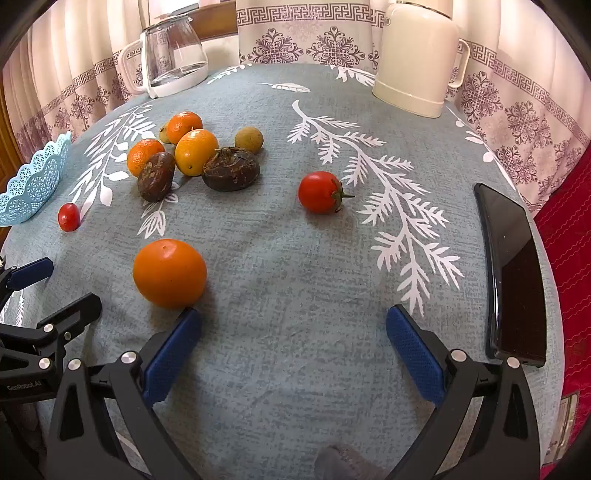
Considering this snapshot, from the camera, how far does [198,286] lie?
0.336 feet

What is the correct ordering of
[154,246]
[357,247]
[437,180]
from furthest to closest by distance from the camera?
[437,180] → [357,247] → [154,246]

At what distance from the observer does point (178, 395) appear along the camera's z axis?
0.082m

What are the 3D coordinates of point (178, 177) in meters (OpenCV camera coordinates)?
(-0.101, -0.058, 0.177)

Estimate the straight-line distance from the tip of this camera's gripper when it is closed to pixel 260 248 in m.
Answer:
0.040

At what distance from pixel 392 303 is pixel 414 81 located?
318 millimetres

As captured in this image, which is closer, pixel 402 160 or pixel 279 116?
pixel 402 160

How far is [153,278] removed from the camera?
91 millimetres

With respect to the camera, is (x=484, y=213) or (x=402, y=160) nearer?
(x=484, y=213)

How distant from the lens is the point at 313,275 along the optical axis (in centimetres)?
12.2

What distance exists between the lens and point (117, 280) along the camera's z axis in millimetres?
118

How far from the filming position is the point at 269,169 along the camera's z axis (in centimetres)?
17.4

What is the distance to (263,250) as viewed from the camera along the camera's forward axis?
13.2 centimetres

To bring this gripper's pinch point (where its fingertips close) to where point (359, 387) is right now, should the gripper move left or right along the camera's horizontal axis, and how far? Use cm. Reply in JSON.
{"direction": "right", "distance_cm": 2.9}

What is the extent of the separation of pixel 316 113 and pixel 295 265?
7.69 inches

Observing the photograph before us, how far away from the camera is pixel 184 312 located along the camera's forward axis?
0.097m

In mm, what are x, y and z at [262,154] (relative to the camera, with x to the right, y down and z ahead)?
(-27, -78, 187)

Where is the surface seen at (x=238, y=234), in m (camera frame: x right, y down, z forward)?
(-0.034, -0.006, 0.139)

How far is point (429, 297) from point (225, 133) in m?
0.237

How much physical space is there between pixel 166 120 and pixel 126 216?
0.624 feet

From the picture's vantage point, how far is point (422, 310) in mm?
108

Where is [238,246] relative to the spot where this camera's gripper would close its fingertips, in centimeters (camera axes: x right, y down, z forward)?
(-3.4, -3.4, 0.5)

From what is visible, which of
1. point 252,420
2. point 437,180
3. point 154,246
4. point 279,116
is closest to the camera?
point 252,420

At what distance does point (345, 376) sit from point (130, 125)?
0.431 metres

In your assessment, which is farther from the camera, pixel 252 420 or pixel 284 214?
pixel 284 214

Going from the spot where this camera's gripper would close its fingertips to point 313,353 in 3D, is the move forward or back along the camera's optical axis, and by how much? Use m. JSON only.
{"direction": "back", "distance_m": 0.031}

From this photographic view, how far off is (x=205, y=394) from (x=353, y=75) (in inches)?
20.20
